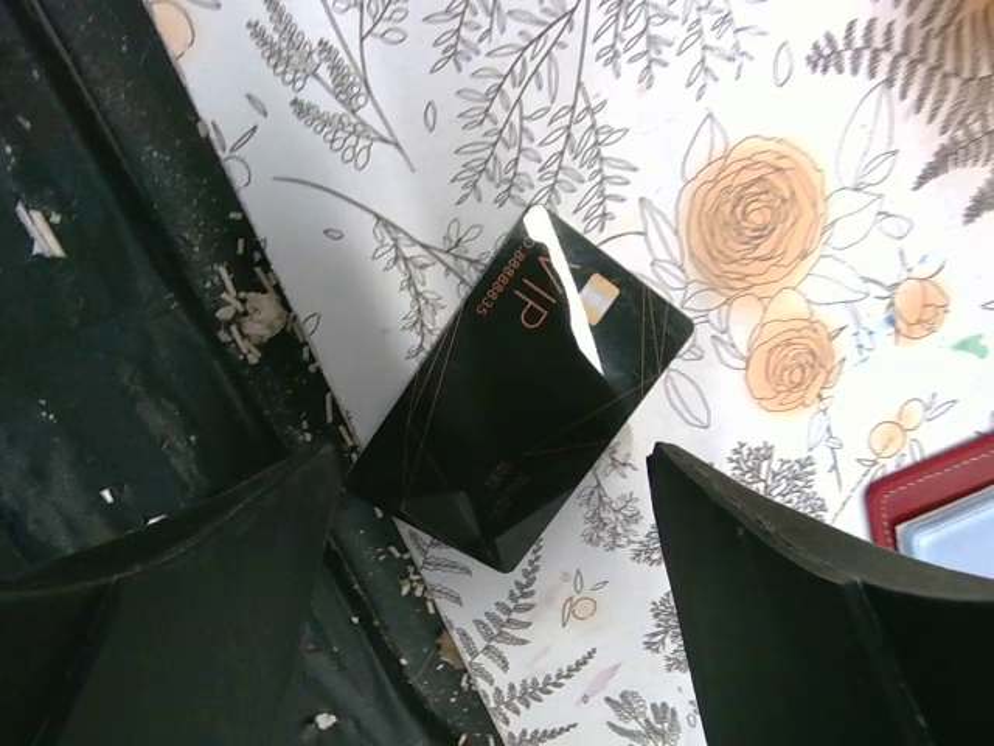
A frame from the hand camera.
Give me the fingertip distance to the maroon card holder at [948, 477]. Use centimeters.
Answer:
14 centimetres
